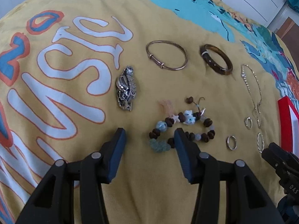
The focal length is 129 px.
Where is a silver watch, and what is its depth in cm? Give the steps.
Location: (126, 88)
Edge pixels: (116, 89), (136, 88)
Span in pixels = √((136 − 116)² + (89 − 88)²) = 20 px
Actual span ≈ 2.1 cm
Distance = focal length × actual span ÷ span in pixels = 129 × 2.1 ÷ 20 = 13.5 cm
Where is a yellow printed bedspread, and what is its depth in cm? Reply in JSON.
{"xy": [143, 192], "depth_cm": 8.5}
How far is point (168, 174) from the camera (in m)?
0.10
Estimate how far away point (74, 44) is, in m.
0.14
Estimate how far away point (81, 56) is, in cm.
13.0
